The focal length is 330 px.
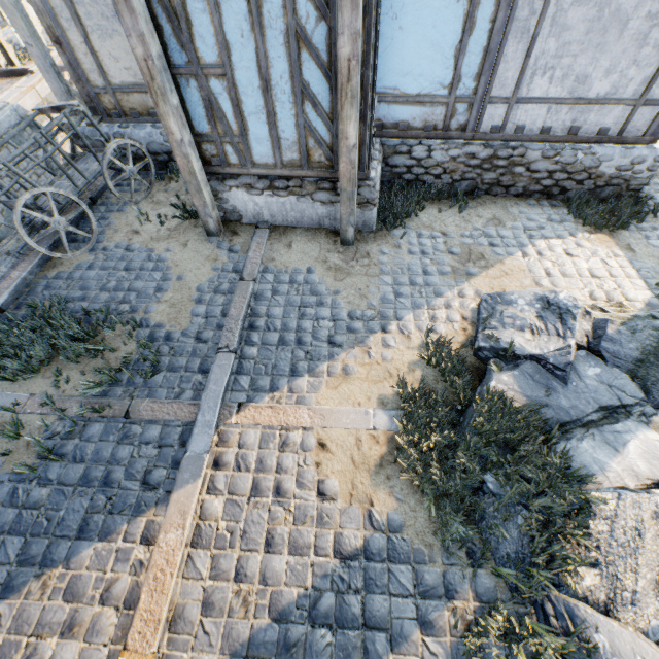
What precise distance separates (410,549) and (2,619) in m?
3.90

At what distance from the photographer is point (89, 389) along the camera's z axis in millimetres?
4297

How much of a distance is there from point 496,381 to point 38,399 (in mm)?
5939

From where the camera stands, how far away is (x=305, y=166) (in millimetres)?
5508

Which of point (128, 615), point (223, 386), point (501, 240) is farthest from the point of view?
point (501, 240)

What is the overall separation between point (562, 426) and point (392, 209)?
4.51 meters

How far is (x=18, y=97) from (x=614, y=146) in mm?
17286

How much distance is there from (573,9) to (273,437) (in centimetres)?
726

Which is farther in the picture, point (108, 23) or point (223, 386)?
point (108, 23)

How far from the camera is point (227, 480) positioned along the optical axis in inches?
147

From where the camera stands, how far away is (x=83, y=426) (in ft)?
13.7

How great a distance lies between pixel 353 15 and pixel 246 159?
2.64 m

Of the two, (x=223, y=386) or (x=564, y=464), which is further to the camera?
(x=223, y=386)

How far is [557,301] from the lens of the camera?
431 centimetres

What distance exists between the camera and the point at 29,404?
438cm

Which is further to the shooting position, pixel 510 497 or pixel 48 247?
pixel 48 247

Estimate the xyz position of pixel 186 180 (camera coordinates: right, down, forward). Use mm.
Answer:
(-2377, -2480, 5492)

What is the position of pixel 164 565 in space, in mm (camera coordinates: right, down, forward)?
(-1618, 2314, 3227)

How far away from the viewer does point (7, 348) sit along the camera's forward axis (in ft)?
15.6

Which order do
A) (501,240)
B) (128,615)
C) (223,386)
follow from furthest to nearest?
(501,240), (223,386), (128,615)

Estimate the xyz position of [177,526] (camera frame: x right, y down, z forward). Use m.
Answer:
(-1.58, 2.05, 3.42)

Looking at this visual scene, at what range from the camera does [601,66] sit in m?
5.16

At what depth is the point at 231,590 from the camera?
314 cm
